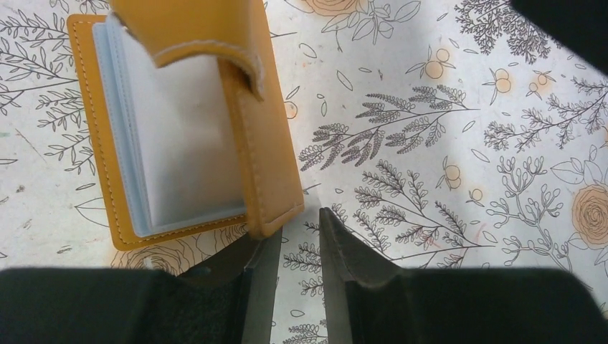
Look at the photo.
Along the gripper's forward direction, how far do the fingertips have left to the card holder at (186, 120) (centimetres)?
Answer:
2.3 cm
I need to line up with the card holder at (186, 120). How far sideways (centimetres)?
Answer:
Left by 5.0 cm
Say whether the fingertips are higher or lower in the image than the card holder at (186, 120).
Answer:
Lower
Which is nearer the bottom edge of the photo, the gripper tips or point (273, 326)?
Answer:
Point (273, 326)
